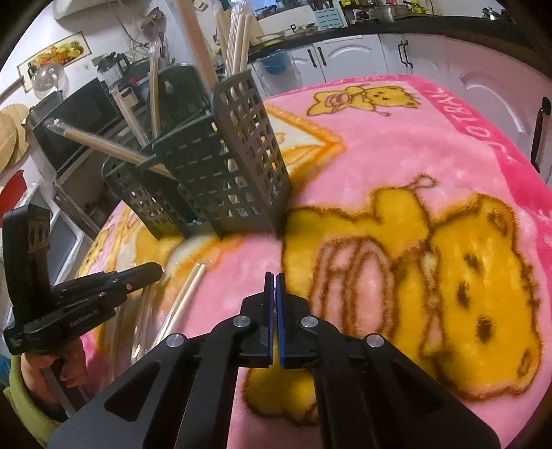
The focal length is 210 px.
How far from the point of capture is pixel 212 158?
13.0 centimetres

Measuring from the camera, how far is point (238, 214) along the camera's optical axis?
0.559ft

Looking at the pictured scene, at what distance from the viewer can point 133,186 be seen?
17.7cm

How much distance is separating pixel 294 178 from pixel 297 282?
0.115m

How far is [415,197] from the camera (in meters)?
0.139

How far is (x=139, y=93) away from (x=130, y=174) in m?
1.142

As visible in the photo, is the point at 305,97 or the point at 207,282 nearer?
the point at 207,282

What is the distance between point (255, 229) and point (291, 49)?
1.301 metres

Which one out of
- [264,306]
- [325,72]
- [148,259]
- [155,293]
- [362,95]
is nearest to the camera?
[264,306]

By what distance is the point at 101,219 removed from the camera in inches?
33.29

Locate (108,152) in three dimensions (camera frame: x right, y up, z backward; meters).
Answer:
(-0.142, 0.064, -0.131)

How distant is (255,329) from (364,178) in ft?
0.514

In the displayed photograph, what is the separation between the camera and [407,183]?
5.97 inches

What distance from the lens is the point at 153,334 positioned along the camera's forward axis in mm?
147

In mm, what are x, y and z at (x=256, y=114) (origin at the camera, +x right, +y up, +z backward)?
(-13, 85, -144)

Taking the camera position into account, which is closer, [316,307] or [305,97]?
[316,307]

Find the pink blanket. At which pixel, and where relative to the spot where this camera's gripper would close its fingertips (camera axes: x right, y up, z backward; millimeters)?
(380, 155), offset (107, 109, -59)

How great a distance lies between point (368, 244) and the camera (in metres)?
0.134
